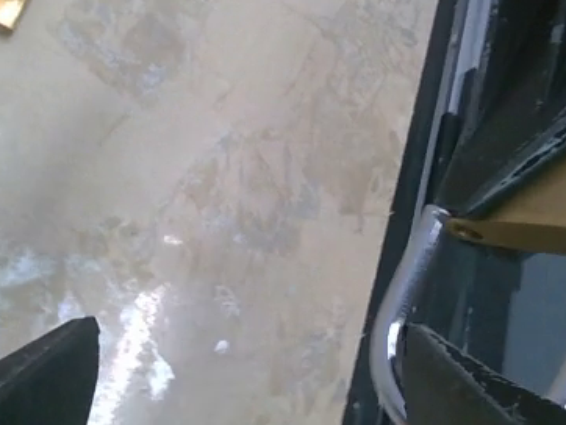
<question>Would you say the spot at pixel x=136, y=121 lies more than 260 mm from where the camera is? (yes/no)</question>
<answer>yes</answer>
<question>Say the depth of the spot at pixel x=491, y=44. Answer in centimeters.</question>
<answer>approximately 17.6 cm</answer>
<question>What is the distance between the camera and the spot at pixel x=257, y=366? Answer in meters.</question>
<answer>approximately 0.407 m</answer>
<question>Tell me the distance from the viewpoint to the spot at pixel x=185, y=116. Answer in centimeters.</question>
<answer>approximately 43.5 cm</answer>
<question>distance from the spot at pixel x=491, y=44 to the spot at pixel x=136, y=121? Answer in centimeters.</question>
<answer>approximately 28.5 cm</answer>
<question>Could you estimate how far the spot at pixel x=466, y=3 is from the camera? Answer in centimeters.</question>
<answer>approximately 69.6 cm</answer>
